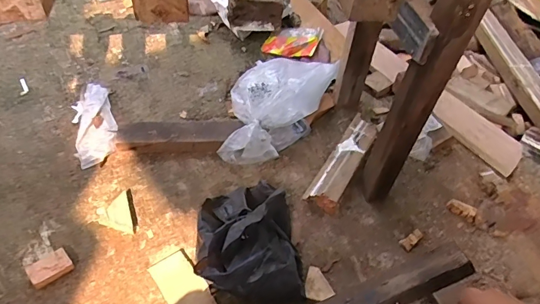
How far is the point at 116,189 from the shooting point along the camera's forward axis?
780mm

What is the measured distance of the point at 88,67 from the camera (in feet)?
3.350

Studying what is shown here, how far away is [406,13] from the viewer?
24.05 inches

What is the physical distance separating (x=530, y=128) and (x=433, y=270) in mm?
690

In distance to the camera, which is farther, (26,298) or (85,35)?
(85,35)

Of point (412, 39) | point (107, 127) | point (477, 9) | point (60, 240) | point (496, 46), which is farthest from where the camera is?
point (496, 46)

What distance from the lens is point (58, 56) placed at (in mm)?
1042

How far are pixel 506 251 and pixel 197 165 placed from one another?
1.997 feet

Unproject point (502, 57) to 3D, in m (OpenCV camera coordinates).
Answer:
(0.590, -0.240, 1.052)

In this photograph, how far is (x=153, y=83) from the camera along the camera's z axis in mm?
997

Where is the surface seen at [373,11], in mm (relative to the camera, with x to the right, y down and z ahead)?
(113, -153, 451)

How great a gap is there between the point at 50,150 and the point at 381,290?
708 millimetres

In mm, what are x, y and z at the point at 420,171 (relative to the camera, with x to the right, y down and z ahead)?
(320, 42, 880)

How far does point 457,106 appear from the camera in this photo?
97.7 centimetres

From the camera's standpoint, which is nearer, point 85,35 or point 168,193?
point 168,193

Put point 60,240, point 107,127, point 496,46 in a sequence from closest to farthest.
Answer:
point 60,240, point 107,127, point 496,46

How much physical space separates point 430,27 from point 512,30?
0.766 metres

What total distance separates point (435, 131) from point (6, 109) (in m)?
0.935

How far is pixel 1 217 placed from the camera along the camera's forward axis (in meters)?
0.718

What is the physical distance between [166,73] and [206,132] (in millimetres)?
278

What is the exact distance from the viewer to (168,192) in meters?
0.788

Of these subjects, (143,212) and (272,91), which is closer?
(143,212)

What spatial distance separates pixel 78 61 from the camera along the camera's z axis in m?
1.036
